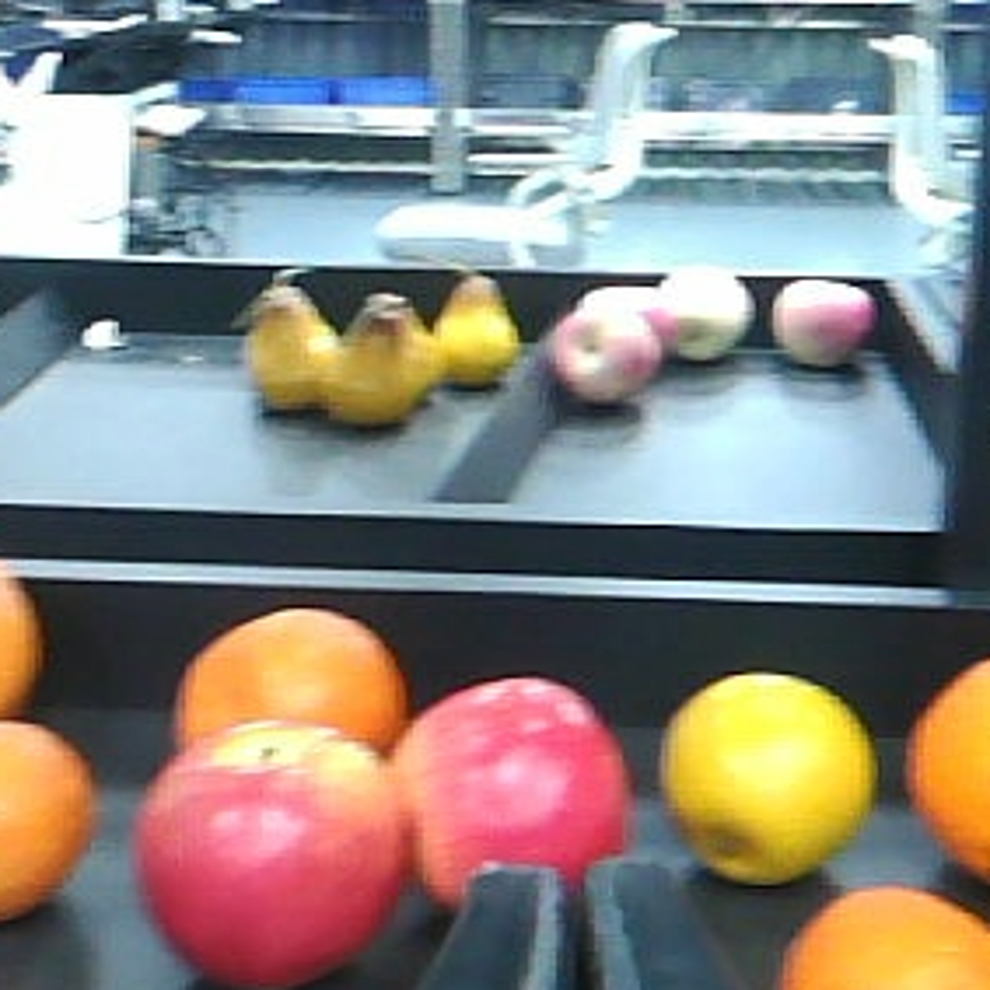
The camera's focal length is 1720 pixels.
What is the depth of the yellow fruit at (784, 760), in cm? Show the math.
Actual size ≈ 8.4 cm
Edge pixels: (680, 830), (855, 714)
Size in the image = √((855 − 680)² + (830 − 714)²) = 210 px
Depth = focal length × actual size / size in the image = 1720 × 8.4 / 210 = 68.8 cm
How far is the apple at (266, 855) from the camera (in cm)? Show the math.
Actual size ≈ 9.5 cm
Edge pixels: (134, 855), (407, 855)
Size in the image = 407 − 134 = 273 px
Depth = focal length × actual size / size in the image = 1720 × 9.5 / 273 = 59.9 cm
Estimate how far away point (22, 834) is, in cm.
64.7
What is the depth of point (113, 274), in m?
1.611
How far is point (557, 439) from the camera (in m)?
1.331
